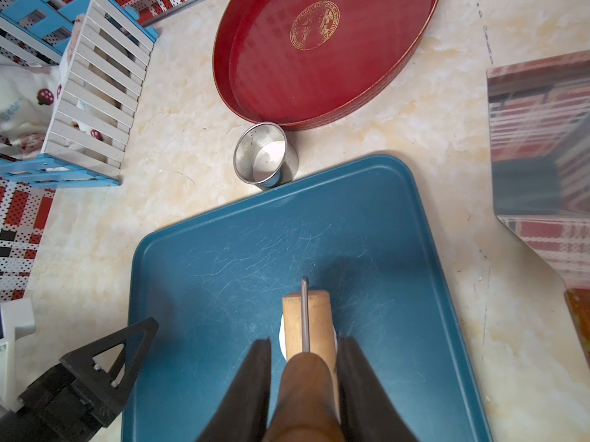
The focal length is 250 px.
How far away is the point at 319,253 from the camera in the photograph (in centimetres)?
25.8

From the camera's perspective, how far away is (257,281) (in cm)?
28.1

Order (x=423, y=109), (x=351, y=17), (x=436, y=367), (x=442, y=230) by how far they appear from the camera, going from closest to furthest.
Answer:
(x=436, y=367) → (x=442, y=230) → (x=423, y=109) → (x=351, y=17)

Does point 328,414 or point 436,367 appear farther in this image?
point 436,367

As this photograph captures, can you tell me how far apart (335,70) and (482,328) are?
0.960 ft

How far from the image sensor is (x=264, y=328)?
265 mm

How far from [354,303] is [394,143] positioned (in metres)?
0.158

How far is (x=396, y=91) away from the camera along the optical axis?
0.266 m

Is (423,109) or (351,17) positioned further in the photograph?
(351,17)

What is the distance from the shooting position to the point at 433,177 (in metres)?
0.232

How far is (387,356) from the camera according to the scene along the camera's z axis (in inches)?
8.38

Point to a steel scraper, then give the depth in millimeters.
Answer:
[550,172], 196 millimeters

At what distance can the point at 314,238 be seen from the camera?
10.40 inches

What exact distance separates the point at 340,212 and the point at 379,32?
0.689 ft

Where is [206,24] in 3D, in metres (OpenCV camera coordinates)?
(-0.160, -0.331, 0.445)

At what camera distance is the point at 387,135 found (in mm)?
260

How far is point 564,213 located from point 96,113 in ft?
2.014

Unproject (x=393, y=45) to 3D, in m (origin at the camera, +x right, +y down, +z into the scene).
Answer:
(0.113, -0.187, 0.276)
